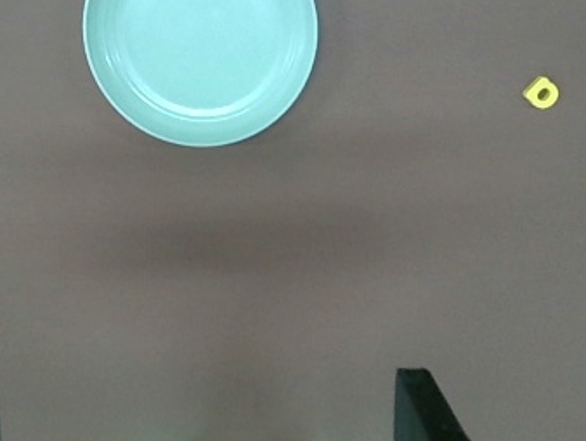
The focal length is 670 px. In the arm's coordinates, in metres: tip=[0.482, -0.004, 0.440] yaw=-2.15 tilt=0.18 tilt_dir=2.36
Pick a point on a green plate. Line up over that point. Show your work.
Green plate: at (198, 21)
Where the gripper would land: (247, 68)
Offset right in the image ~ -0.042 m
Offset up in the image ~ 0.041 m
Image right, in the arm's axes = (cos(yaw), sin(yaw)) = (cos(-2.15), sin(-2.15)) = (-0.547, -0.837)
Image up, in the arm's axes = (-sin(yaw), cos(yaw)) = (0.837, -0.547)
Move = offset right * image right + offset up * image up = -0.042 * (-0.547, -0.837) + 0.041 * (0.837, -0.547) = (0.057, 0.013) m
Target = tip + move = (0.482, -0.004) + (0.057, 0.013) = (0.539, 0.009) m
Distance to move = sqrt(0.057**2 + 0.013**2) = 0.058 m
Lined up before moving (within 0.02 m)? 0.058 >= 0.02, so no
